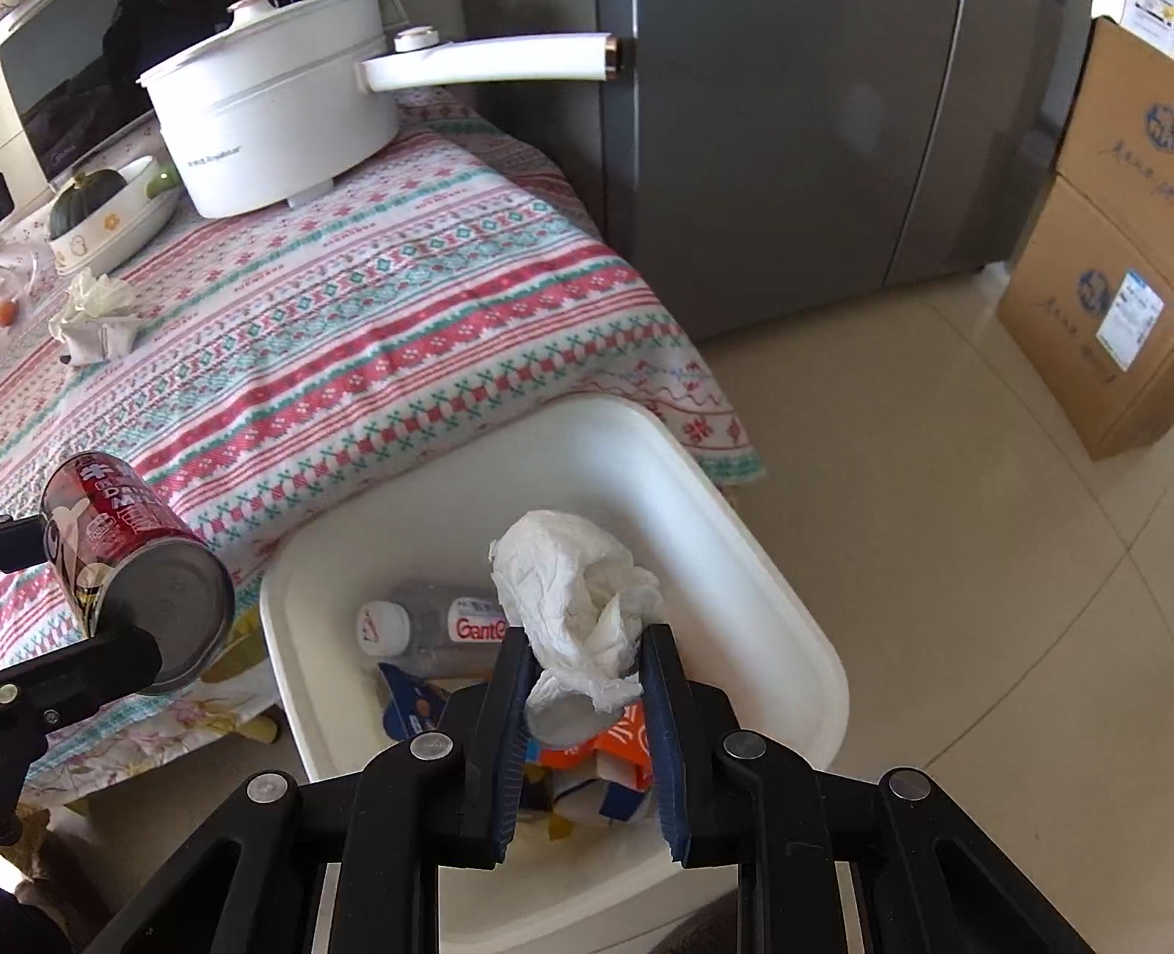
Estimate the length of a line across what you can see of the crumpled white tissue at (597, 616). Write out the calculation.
Physical size: about 3.2 cm
Opposite edges: (527, 634), (663, 601)
Size in pixels = sqrt((663 - 527)^2 + (634 - 601)^2) = 140 px
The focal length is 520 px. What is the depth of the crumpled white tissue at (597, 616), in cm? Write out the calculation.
Distance from the camera = focal length * physical size / size in pixels = 520 * 3.2 / 140 = 11.9 cm
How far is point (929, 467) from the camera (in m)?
0.535
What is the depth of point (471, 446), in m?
0.262
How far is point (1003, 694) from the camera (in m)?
0.392
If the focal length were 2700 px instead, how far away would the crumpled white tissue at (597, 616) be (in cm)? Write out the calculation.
Distance from the camera = focal length * physical size / size in pixels = 2700 * 3.2 / 140 = 61.7 cm
